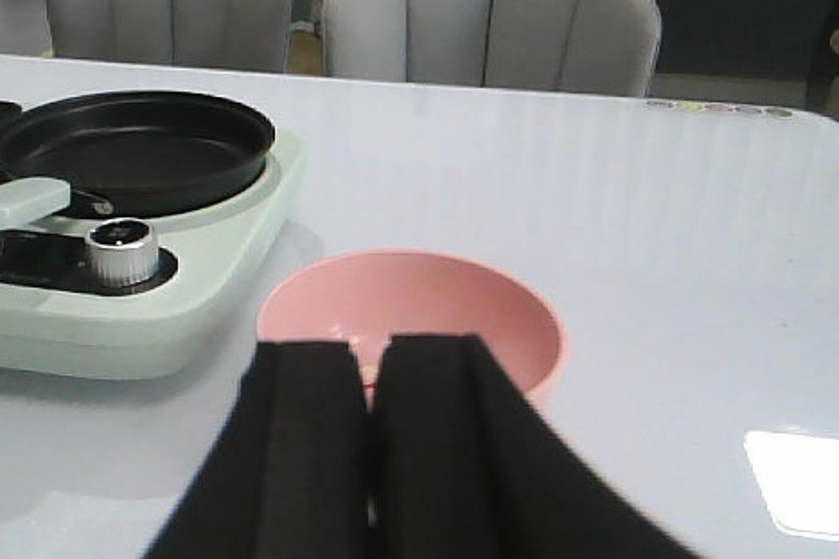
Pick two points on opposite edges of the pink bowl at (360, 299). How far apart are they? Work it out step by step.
Actual size ≈ 13.2 cm
Edges: (259, 312), (561, 329)
Size in pixels = √((561 - 259)² + (329 - 312)²) = 302 px
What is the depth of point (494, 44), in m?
1.34
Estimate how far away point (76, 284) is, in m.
0.40
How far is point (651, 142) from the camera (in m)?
0.78
